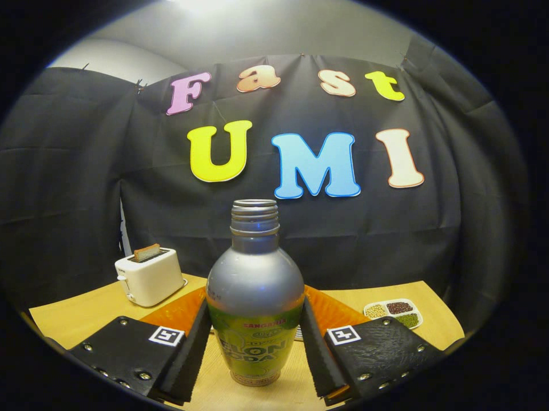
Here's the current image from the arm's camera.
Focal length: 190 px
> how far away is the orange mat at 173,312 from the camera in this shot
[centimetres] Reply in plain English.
The orange mat at 173,312 lies at roughly 8.5 cm from the camera.
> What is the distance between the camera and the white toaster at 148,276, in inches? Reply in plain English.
The white toaster at 148,276 sits 15.7 in from the camera.
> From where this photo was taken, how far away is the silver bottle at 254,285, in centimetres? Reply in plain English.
The z-distance from the camera to the silver bottle at 254,285 is 9.0 cm.
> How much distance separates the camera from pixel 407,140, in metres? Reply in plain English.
The distance between the lens and pixel 407,140 is 0.590 m.
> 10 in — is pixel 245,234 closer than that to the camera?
Yes.
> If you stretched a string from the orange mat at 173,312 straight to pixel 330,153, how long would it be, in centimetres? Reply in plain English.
The distance from the orange mat at 173,312 to pixel 330,153 is 69.8 cm.
